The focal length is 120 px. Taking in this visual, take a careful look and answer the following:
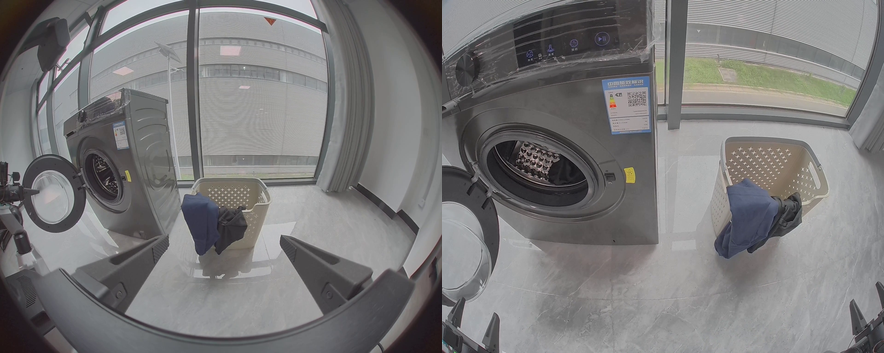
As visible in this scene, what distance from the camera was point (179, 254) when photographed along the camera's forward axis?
23.11 inches

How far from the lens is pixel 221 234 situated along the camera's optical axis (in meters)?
0.480

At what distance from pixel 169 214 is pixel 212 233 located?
0.396m

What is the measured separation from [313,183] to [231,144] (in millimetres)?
1141

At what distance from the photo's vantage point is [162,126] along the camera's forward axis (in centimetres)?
62.7

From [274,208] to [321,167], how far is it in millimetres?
901

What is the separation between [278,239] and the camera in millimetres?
662

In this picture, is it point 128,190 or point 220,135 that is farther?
point 220,135

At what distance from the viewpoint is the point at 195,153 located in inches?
41.08

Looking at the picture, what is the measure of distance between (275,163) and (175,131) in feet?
3.647

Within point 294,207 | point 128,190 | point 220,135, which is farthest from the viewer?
point 220,135

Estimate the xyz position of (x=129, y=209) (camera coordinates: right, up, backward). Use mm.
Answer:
(-486, -179, -527)

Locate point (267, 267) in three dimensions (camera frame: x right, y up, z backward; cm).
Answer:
(24.0, -48.1, -51.0)

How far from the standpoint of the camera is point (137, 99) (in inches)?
14.94

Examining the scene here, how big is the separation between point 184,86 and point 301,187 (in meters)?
1.617

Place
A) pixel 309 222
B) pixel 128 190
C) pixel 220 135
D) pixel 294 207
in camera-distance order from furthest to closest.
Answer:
pixel 220 135
pixel 294 207
pixel 309 222
pixel 128 190

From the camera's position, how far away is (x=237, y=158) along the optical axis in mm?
1237

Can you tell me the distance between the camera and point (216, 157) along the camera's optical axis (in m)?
1.232

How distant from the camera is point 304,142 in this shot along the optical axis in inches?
45.23

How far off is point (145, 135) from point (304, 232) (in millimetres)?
1112

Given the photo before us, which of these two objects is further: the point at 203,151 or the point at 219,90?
the point at 203,151

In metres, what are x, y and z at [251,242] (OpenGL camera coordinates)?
(0.165, -0.362, -0.597)

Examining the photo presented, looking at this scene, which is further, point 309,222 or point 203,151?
point 203,151
